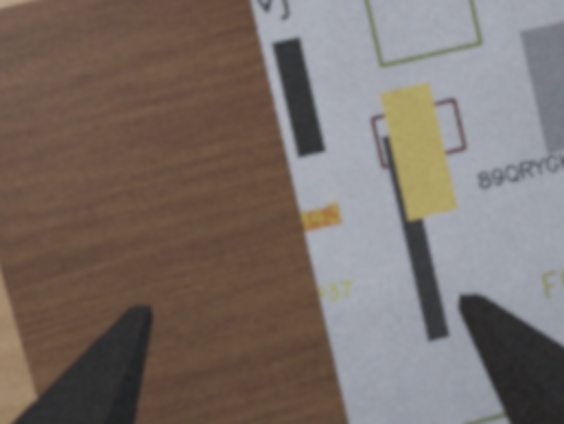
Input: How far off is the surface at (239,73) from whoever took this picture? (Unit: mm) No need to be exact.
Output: 205 millimetres.
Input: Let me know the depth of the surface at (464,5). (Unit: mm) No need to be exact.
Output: 211 millimetres.
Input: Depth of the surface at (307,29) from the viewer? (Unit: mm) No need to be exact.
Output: 206 millimetres.
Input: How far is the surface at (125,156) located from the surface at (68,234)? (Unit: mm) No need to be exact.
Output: 36 millimetres.
